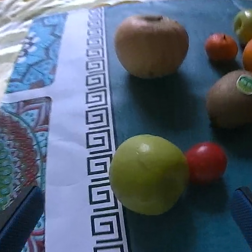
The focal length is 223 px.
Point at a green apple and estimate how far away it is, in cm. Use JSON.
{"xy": [149, 174], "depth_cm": 12.3}
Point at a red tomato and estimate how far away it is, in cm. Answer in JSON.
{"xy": [205, 162], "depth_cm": 14.9}
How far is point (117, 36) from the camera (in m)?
0.198
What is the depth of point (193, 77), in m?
0.227
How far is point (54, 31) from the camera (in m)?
0.297
